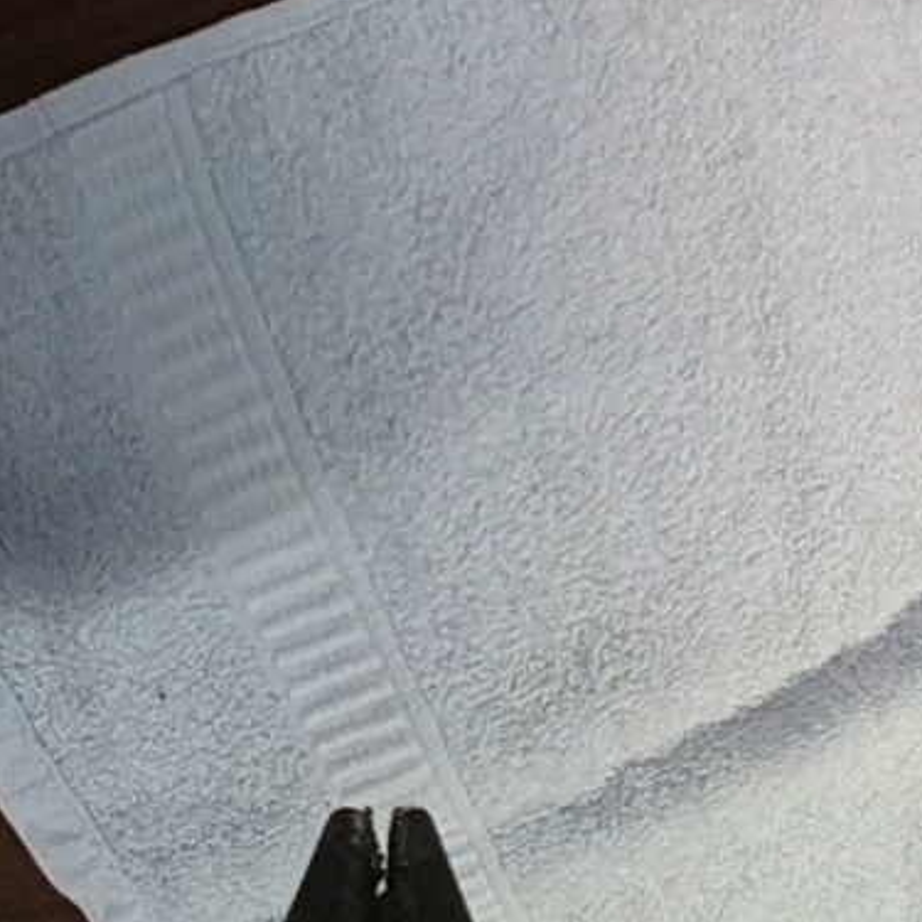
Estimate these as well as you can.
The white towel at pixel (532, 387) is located 8.2 cm from the end effector's fingertips.
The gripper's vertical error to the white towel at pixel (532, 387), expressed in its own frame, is 3.2 cm up.
